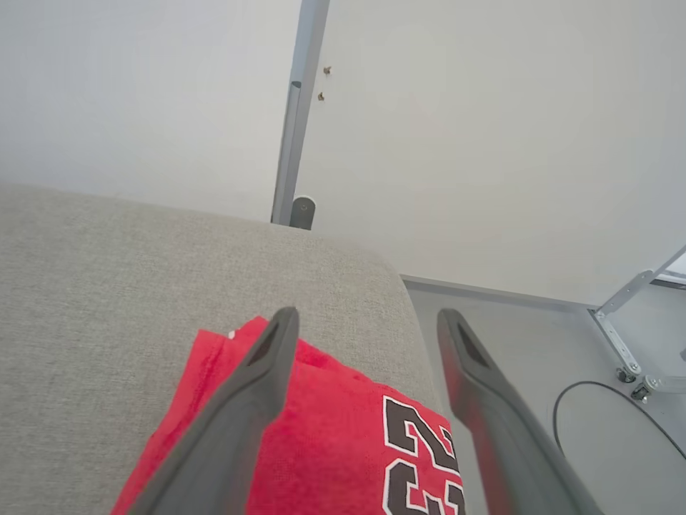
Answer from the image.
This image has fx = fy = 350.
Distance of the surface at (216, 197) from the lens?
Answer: Somewhere near 60 centimeters.
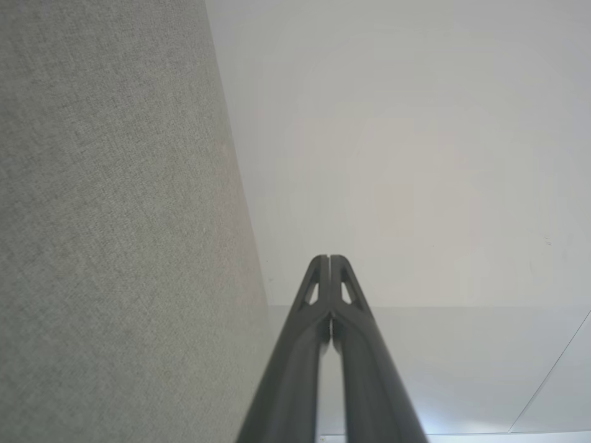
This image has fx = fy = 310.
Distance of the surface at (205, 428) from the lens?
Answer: Somewhere near 29 centimeters.
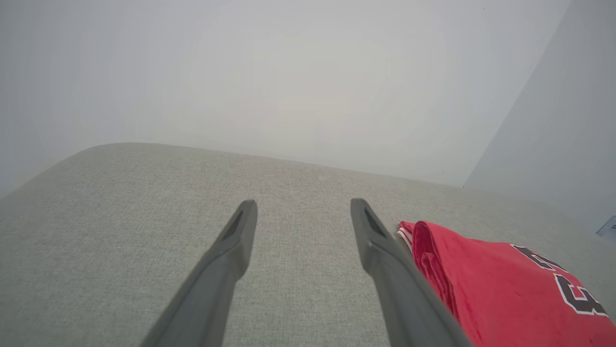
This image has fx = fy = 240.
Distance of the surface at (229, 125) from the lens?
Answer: Somewhere near 60 centimeters.
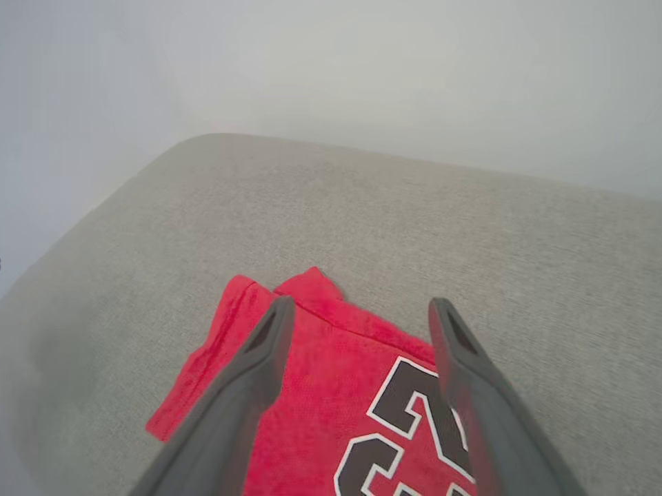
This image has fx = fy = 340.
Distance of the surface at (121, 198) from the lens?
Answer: Somewhere near 56 centimeters.
